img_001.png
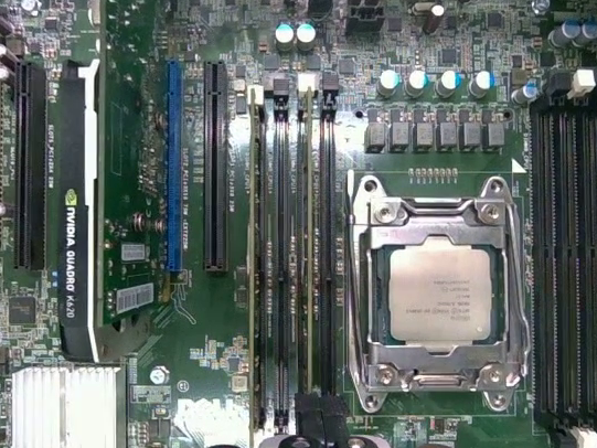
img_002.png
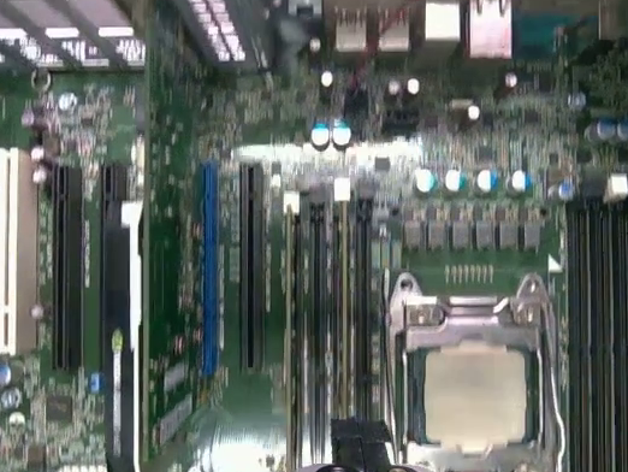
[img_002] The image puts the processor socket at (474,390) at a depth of 198 mm.
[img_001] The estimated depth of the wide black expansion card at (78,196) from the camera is 123 mm.
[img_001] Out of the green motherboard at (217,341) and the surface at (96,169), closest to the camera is the surface at (96,169).
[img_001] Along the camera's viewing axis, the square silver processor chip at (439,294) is 185 mm out.
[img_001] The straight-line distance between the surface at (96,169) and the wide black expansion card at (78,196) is 9 mm.
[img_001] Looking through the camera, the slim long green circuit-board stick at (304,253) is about 191 mm away.
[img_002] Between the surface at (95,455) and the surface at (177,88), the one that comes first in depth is the surface at (177,88).
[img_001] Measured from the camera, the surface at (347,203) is 192 mm away.
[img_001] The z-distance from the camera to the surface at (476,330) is 184 mm.
